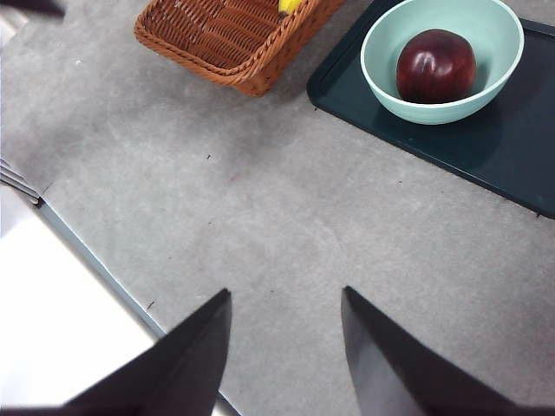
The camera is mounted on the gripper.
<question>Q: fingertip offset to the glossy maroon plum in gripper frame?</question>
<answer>right by 11.7 centimetres; up by 6.4 centimetres; forward by 21.9 centimetres</answer>
